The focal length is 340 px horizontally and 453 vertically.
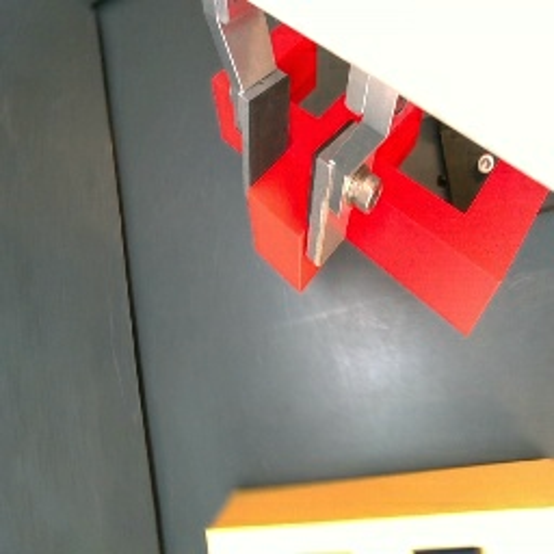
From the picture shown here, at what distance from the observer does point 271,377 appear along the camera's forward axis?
0.919 feet

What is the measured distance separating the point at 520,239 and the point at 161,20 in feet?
1.04

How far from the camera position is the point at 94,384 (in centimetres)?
28.3

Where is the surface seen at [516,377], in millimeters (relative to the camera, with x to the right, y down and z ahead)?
(172, 52, 235)

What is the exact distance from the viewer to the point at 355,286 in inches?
10.38

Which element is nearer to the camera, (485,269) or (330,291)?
(485,269)

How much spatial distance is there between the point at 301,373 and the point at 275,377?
0.02 metres

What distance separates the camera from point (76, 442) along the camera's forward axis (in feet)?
0.89

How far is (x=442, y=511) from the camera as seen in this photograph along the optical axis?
20.0cm

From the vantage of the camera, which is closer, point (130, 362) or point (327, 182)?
point (327, 182)

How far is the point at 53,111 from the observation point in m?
0.29

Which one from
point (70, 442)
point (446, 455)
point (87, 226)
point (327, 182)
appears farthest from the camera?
point (87, 226)

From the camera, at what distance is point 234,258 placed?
289mm

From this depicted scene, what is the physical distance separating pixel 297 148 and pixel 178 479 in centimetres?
24.5

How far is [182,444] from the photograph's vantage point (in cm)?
30.0

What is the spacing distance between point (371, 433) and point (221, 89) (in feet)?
0.69

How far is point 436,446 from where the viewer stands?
0.25 metres

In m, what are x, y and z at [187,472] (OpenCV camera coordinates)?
(-0.074, 0.129, 0.299)

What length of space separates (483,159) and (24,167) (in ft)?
1.15

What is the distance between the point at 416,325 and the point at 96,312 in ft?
0.86

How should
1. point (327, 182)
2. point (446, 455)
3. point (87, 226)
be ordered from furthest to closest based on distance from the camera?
1. point (87, 226)
2. point (446, 455)
3. point (327, 182)

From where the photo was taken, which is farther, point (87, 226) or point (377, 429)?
point (87, 226)

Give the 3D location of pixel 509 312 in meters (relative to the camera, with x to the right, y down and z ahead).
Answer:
(0.168, 0.018, 0.236)
